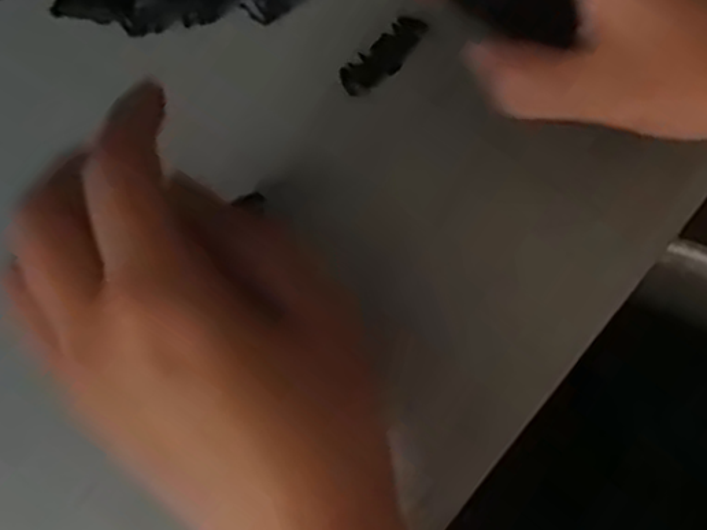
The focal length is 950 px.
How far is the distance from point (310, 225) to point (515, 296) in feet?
0.25

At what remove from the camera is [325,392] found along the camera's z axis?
25.1cm

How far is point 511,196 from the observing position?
13.33 inches

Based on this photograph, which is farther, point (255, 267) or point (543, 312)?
point (543, 312)

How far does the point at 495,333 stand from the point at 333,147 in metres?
0.09

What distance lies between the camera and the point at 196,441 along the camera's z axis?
0.24 meters

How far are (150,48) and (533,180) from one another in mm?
144

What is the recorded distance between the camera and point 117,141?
259 millimetres

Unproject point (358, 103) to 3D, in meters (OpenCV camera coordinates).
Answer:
(0.002, -0.058, 0.340)

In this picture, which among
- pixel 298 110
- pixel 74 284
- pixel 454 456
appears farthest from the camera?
pixel 298 110

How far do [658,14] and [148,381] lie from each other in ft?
0.53

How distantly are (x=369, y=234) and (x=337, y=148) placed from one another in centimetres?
3.3

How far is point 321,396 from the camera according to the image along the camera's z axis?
250 millimetres

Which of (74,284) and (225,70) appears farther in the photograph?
(225,70)

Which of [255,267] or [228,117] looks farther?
[228,117]

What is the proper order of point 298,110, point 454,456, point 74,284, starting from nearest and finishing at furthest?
1. point 74,284
2. point 454,456
3. point 298,110

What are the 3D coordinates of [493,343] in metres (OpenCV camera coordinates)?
(0.048, 0.027, 0.325)

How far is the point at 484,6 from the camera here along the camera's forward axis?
0.28m

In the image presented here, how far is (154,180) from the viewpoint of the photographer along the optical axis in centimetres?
25.8

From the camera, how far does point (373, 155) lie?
339mm

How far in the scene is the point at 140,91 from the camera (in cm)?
27.6

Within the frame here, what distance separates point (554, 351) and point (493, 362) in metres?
0.02

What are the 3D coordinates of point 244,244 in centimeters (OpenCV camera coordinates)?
(-2.9, -0.6, 26.2)
